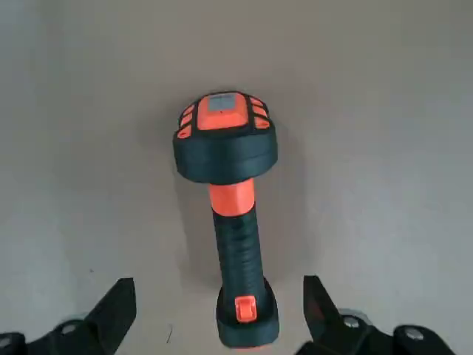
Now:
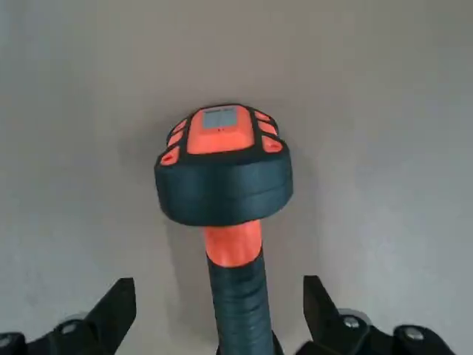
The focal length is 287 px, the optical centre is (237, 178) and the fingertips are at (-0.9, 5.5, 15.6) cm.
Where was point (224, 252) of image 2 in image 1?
[226, 204]
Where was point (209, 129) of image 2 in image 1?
[213, 111]
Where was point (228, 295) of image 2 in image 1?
[228, 238]
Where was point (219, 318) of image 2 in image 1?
[221, 257]
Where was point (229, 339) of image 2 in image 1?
[229, 272]
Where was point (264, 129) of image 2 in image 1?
[256, 112]
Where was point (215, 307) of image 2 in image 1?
[218, 249]
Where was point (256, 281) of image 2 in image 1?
[250, 227]
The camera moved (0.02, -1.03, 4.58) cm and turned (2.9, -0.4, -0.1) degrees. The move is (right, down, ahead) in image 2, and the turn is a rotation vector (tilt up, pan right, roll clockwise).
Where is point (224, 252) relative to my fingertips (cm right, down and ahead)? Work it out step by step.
Same point in image 1: (226, 204)
Lens distortion: small
Corrected for the turn = (226, 204) rotated by (-2.9, 0.4, 0.1) degrees = (228, 219)
Parallax in y = 219 - 252 = -33 px
Pixels from centre = 219 - 178 = 41 px
Depth = (focal length * move down - pixels from centre * move ahead) / parallax = (287 * (-1.03) - 41 * 4.58) / (-33) = (-295.61 - 187.78) / (-33) = -483.39 / (-33) = 14.6 cm
Right of the camera = (x - centre x) * depth / focal length = (224 - 237) * 14.6 / 287 = -0.7 cm
Down from the camera = (y - centre y) * depth / focal length = (252 - 178) * 14.6 / 287 = 3.8 cm
Offset = (right, down, depth) - fingertips = (-0.7, 3.8, 14.6) - (-0.9, 5.5, 15.6) = (0.2, -1.7, -1.0) cm
Would closing now pinch that exact spot? maybe
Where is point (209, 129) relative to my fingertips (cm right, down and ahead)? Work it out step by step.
Same point in image 1: (213, 111)
Lens distortion: small
Corrected for the turn = (213, 111) rotated by (-2.9, 0.4, 0.1) degrees = (215, 126)
Parallax in x = 215 - 209 = 6 px, too small to triangulate
Depth by eye ~ 15.3 cm
Right of the camera = (x - centre x) * depth / focal length = (209 - 237) * 15.3 / 287 = -1.5 cm
Down from the camera = (y - centre y) * depth / focal length = (129 - 178) * 15.3 / 287 = -2.6 cm
Offset = (right, down, depth) - fingertips = (-1.5, -2.6, 15.3) - (-0.9, 5.5, 15.6) = (-0.6, -8.1, -0.3) cm
Would closing now pinch that exact spot? no
